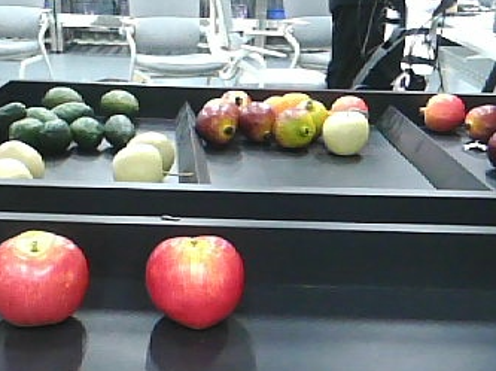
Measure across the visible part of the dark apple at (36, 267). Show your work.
Actual span ~ 9.3 cm
Endpoints: (36, 231), (36, 325)
Span in the image = 325 - 231 = 94 px
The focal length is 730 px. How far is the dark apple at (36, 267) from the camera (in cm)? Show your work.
Depth = focal length * actual span / span in the image = 730 * 9.3 / 94 = 72.2 cm
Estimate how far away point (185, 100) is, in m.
1.58
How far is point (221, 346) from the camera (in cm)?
71.2
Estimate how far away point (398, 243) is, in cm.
82.2
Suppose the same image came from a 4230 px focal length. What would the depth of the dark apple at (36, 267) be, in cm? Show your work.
Depth = focal length * actual span / span in the image = 4230 * 9.3 / 94 = 418.5 cm
